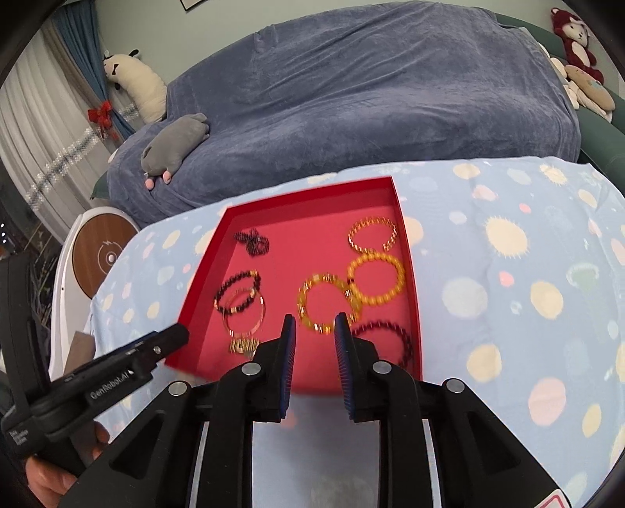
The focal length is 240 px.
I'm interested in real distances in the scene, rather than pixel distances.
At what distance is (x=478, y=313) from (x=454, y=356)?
0.049 meters

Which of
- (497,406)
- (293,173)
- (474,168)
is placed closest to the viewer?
(497,406)

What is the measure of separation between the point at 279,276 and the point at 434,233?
0.195 metres

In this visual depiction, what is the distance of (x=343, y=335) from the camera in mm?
101

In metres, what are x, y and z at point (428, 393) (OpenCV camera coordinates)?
(0.040, 0.045, 0.069)

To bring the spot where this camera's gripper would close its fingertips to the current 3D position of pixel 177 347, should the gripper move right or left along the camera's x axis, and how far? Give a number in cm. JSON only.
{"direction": "left", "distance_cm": 10.3}

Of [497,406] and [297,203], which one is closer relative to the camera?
[497,406]

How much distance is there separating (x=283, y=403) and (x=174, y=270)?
393 mm

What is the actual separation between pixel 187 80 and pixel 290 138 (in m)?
1.057

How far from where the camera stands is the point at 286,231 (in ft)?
1.120

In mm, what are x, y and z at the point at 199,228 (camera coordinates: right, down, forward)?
(-228, -68, 441)

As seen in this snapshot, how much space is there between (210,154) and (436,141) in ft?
2.825

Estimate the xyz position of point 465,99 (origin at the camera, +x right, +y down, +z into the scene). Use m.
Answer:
(0.541, -0.583, 0.590)

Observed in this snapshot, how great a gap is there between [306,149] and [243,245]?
54.0 centimetres

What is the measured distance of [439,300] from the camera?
0.695 feet

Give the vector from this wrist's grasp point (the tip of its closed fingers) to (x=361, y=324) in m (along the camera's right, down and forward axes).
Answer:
(0.044, 0.021, 0.093)

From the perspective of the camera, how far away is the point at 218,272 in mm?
314

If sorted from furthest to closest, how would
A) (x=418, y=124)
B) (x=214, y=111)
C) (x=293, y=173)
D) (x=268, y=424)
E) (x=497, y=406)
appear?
(x=214, y=111) > (x=293, y=173) > (x=418, y=124) > (x=268, y=424) > (x=497, y=406)

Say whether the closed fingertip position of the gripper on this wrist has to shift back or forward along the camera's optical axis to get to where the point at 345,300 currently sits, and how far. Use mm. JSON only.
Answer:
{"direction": "forward", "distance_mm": 117}

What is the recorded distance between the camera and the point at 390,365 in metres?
0.077

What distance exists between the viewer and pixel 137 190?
36.42 inches

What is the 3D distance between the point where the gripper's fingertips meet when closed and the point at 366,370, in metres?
0.053

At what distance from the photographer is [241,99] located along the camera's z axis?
1.034 metres

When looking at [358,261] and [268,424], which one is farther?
[358,261]

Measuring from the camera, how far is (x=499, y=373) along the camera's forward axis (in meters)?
0.147

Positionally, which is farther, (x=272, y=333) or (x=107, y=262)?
(x=107, y=262)

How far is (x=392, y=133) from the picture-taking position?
0.669 metres
